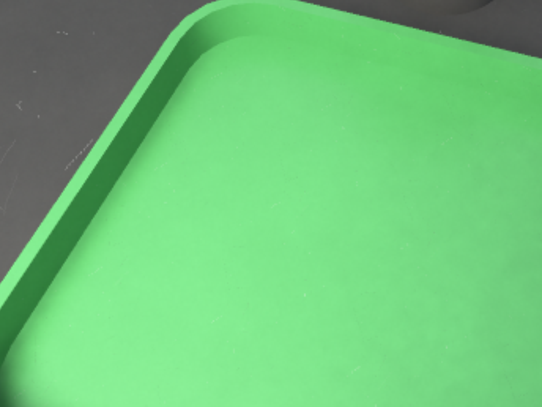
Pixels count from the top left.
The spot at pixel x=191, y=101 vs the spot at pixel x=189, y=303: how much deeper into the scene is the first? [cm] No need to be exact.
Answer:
6
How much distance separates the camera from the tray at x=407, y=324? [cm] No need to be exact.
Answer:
27
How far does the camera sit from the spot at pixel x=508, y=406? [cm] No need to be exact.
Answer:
25
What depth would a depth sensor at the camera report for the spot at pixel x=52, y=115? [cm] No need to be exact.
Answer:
35
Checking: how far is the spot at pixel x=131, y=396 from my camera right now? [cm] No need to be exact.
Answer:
26
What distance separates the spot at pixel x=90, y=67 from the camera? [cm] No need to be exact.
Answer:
36
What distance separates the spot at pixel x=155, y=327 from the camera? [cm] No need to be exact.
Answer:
28
